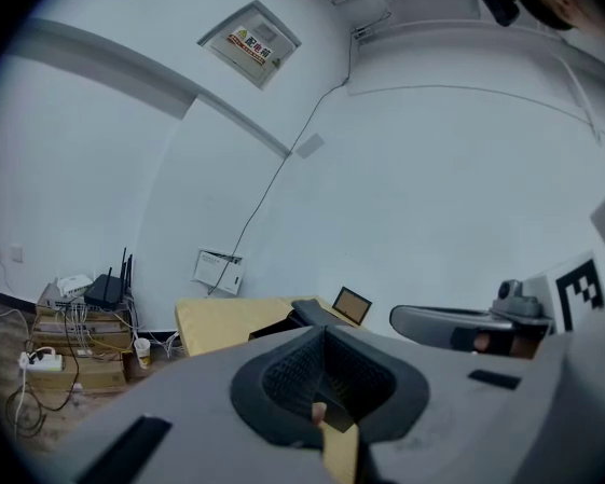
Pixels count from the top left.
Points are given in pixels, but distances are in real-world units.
Quick check: how far is the spot at column 450, row 325 from the spot at column 246, row 170? 42.8in
What's the z-distance of the spot at column 195, row 254 from the camera? 35.2in
Please report the distance between the lens and the spot at column 228, row 204. 36.8in
What is the depth value of the spot at column 450, row 325? 3.4in
I'm wondering how far the spot at column 195, row 254 is from the spot at column 389, row 219. 41.7in
Now determine: the spot at column 246, row 170 or the spot at column 360, row 254, which is farther from the camera? The spot at column 246, row 170
Can you tell how far the spot at column 345, row 142 is from the camera? 34.7in
What distance is the spot at column 389, row 219 from the camera at? 25.1in
